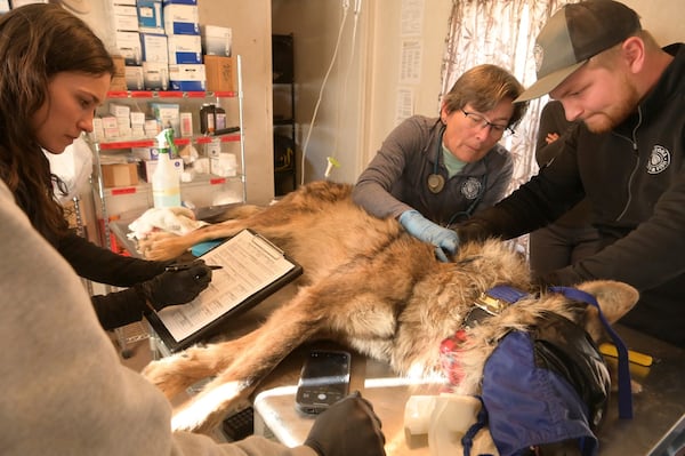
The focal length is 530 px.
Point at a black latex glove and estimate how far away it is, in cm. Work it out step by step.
Pixel: (176, 285)
Edges: (145, 297), (210, 271)
Apparent size = sqrt((210 - 145)^2 + (297 - 271)^2) = 70 px
Real size ≈ 15.0 cm
Depth = focal length * real size / apparent size = 530 * 15.0 / 70 = 113.6 cm
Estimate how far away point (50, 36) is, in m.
0.973
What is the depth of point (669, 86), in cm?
113.9
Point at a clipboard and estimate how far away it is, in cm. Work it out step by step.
Pixel: (226, 289)
Edges: (161, 340), (279, 248)
Apparent size = sqrt((279 - 161)^2 + (340 - 248)^2) = 150 px
Real size ≈ 32.1 cm
Depth = focal length * real size / apparent size = 530 * 32.1 / 150 = 113.4 cm
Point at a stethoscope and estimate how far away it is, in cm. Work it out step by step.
Pixel: (440, 184)
Edges: (435, 151), (470, 215)
Apparent size = sqrt((470 - 435)^2 + (215 - 151)^2) = 73 px
Real size ≈ 20.6 cm
Depth = focal length * real size / apparent size = 530 * 20.6 / 73 = 149.6 cm
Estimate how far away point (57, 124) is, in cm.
104.2
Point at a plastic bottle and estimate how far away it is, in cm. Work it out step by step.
Pixel: (166, 175)
Edges: (164, 129), (167, 206)
Apparent size = sqrt((167 - 164)^2 + (206 - 129)^2) = 77 px
Real size ≈ 25.1 cm
Depth = focal length * real size / apparent size = 530 * 25.1 / 77 = 172.8 cm
